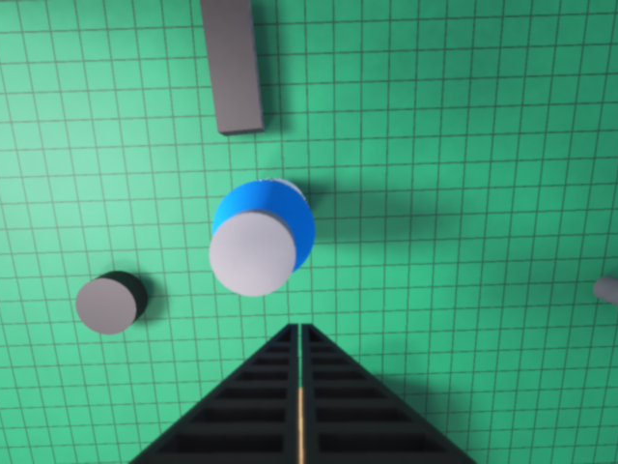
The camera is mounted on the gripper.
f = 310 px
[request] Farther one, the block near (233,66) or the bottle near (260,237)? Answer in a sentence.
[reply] The block is further away.
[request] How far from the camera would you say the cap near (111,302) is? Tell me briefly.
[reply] 234 mm.
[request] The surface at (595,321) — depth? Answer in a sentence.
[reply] I'd say 283 mm.
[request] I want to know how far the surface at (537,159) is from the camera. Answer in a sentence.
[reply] Its depth is about 253 mm.
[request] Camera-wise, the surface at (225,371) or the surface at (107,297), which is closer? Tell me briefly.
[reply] The surface at (107,297), it seems.
